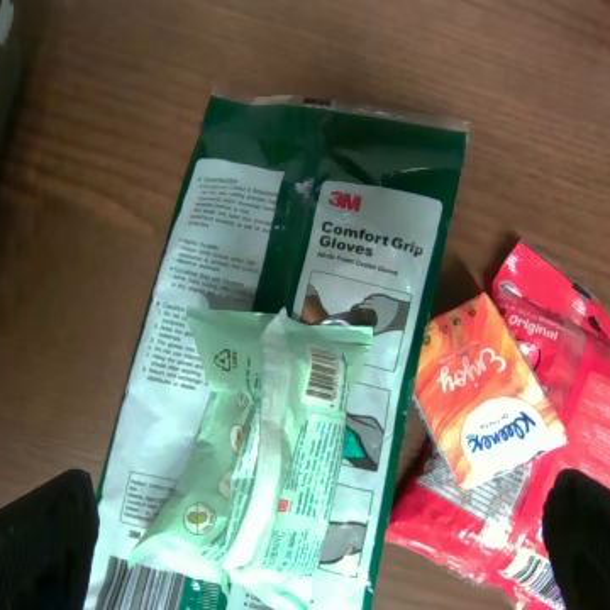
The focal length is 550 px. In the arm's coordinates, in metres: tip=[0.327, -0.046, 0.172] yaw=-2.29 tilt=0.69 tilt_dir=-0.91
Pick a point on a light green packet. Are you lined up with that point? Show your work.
Light green packet: at (238, 531)
Going straight down, the gripper lands at: (262, 459)
Offset right in the picture ~ -0.009 m
Offset up in the picture ~ -0.028 m
Picture right, in the arm's axes = (cos(yaw), sin(yaw)) = (cos(-2.29), sin(-2.29)) = (-0.659, -0.752)
Picture up, in the arm's axes = (-sin(yaw), cos(yaw)) = (0.752, -0.659)
Move = offset right * picture right + offset up * picture up = -0.009 * (-0.659, -0.752) + (-0.028) * (0.752, -0.659) = (-0.015, 0.025) m
Goal = tip + move = (0.327, -0.046) + (-0.015, 0.025) = (0.312, -0.021) m
Distance to move = sqrt((-0.015)**2 + 0.025**2) = 0.029 m
Lined up (within 0.02 m)? 0.029 >= 0.02, so no
